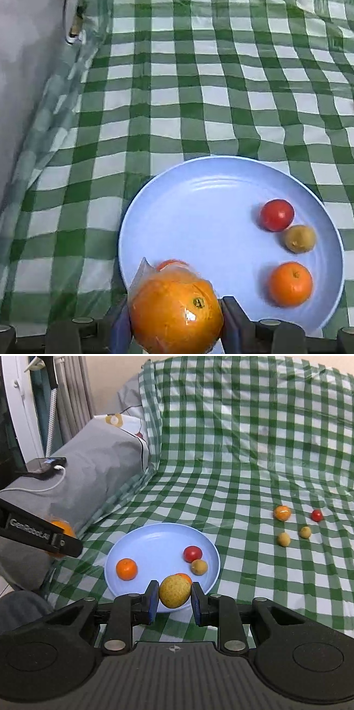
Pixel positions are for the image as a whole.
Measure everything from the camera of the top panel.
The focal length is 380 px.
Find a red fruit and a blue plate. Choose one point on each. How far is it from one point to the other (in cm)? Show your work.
Red fruit: at (276, 215), depth ≈ 33.5 cm
Blue plate: at (189, 204), depth ≈ 35.2 cm
Offset across the image ≈ 8.0 cm
Depth offset = 35.2 - 33.5 = 1.7 cm
Straight-line distance = √(offset across the image² + depth offset²) = √(8.0² + 1.7²) = 8.2 cm
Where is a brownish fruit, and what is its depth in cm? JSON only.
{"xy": [299, 238], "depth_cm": 32.3}
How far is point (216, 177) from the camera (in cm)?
36.7
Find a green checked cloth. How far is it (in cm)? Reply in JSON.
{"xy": [290, 26], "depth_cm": 52.8}
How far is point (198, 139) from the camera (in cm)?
40.2
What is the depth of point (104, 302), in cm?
30.1
